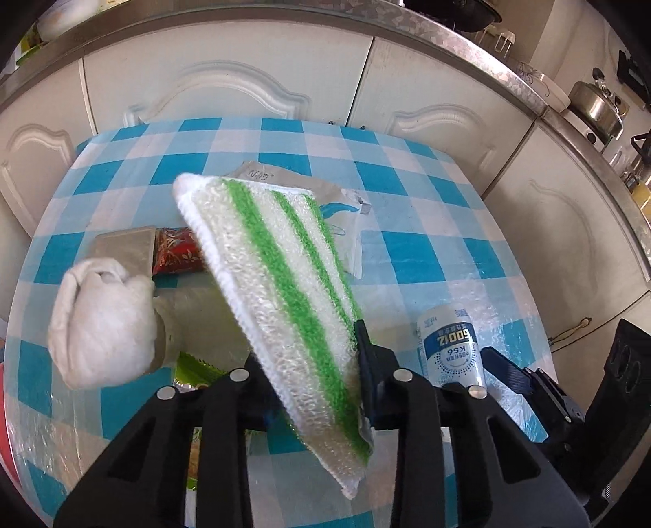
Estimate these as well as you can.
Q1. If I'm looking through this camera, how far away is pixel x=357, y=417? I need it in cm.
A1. 8 cm

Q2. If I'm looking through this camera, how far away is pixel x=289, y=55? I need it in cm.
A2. 24 cm

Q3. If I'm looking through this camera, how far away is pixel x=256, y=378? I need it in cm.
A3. 8 cm

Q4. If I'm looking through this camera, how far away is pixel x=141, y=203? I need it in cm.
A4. 18 cm

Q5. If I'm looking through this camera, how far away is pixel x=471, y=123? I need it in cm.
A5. 36 cm

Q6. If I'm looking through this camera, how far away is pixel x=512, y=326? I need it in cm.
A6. 21 cm

